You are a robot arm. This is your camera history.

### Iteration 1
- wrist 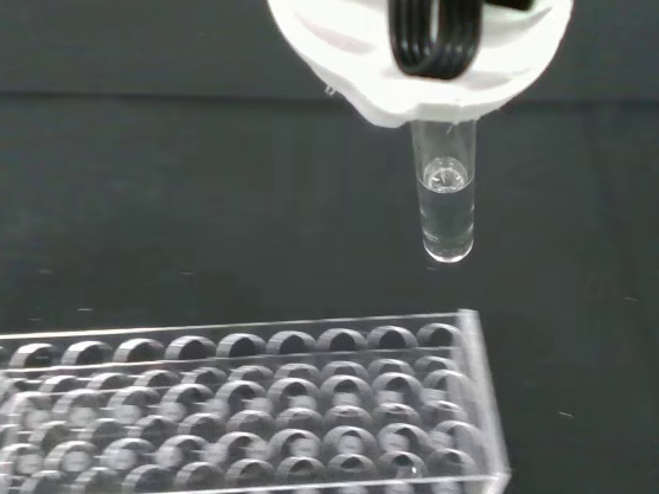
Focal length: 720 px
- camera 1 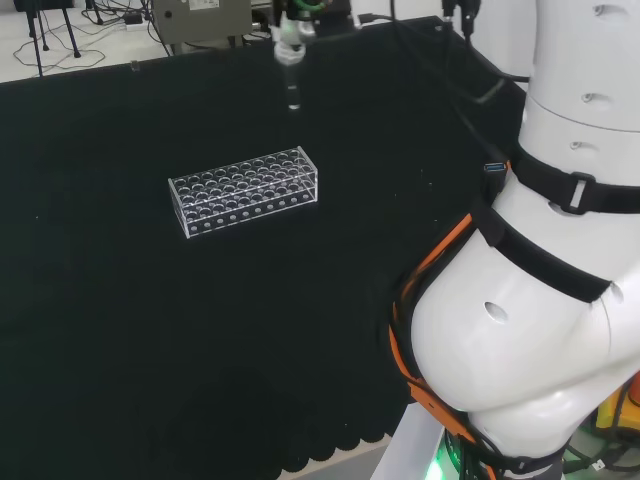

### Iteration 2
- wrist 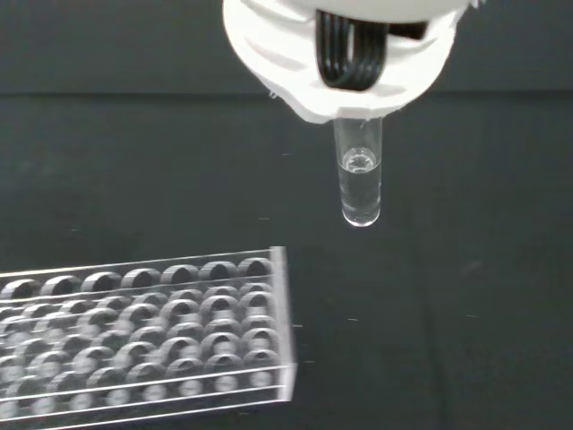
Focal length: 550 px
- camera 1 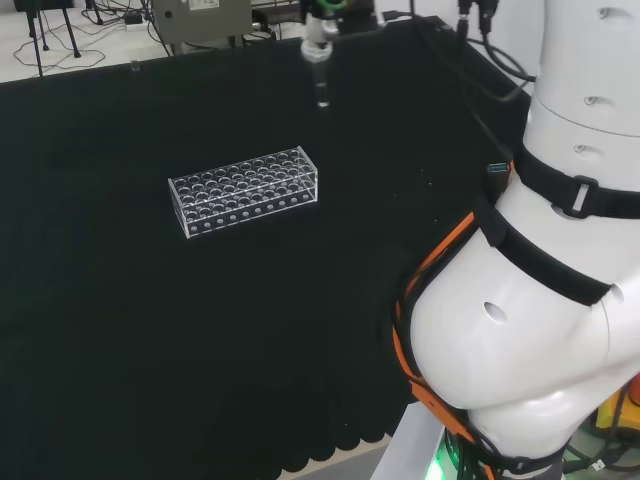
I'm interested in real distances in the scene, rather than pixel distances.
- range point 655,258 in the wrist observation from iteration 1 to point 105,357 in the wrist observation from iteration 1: 33.4 centimeters
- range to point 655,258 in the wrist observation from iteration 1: 45.1 centimeters
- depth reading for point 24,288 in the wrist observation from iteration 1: 44.7 centimeters
